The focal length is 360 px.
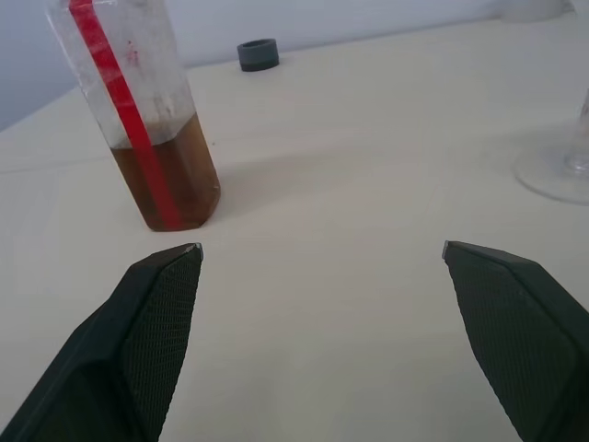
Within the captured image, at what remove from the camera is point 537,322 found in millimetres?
64

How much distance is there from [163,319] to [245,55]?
0.53 meters

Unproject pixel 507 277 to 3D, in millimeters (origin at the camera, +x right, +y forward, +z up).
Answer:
(43, 73, -11)

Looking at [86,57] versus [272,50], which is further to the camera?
[272,50]

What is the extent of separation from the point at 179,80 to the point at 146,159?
0.05 metres

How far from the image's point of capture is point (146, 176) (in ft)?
0.69

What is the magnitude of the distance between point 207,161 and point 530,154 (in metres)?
0.21

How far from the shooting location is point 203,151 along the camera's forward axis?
24.1cm

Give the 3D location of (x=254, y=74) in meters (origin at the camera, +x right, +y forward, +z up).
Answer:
(-0.059, 0.524, 0.216)

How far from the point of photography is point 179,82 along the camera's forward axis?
8.32 inches

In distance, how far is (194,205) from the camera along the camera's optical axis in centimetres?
22.5

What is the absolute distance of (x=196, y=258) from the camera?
101 millimetres

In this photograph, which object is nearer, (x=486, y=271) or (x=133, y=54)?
(x=486, y=271)

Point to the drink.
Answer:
(167, 180)

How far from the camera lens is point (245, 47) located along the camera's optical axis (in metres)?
0.53

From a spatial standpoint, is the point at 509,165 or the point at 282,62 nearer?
the point at 509,165

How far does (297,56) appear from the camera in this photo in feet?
1.87
